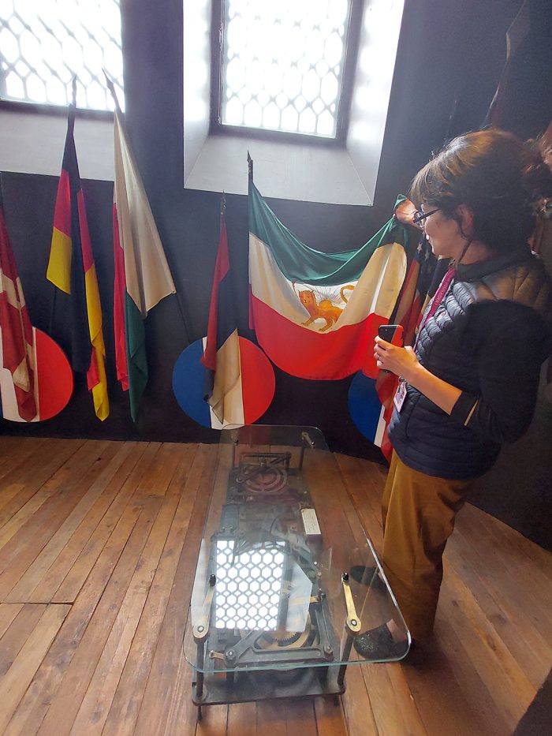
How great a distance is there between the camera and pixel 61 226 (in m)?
1.44

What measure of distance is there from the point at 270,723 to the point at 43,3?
2.69 meters

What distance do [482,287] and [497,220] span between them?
0.12 m

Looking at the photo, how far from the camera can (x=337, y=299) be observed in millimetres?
1536

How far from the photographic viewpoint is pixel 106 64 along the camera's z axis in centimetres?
162

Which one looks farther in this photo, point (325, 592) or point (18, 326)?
point (18, 326)

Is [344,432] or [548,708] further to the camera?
[344,432]

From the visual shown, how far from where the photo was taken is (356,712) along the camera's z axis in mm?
860

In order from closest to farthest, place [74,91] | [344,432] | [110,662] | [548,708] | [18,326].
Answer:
[548,708], [110,662], [74,91], [18,326], [344,432]

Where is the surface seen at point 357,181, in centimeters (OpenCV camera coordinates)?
(38, -87, 166)

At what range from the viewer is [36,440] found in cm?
183

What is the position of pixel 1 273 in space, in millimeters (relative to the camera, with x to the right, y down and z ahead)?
(-1114, -385, 1454)

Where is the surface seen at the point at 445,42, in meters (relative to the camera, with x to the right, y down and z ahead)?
(0.63, -1.20, 1.32)

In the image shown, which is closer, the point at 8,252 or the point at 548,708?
the point at 548,708

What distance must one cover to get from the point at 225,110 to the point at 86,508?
1.89 meters

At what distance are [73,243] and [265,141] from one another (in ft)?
3.32

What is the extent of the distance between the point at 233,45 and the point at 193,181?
0.66 meters

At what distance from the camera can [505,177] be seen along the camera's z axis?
25.2 inches

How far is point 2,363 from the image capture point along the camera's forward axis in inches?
62.1

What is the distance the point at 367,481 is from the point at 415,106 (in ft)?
5.23

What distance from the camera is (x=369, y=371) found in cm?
158

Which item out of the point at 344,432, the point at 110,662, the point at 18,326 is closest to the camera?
the point at 110,662

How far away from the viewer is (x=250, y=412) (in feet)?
5.84
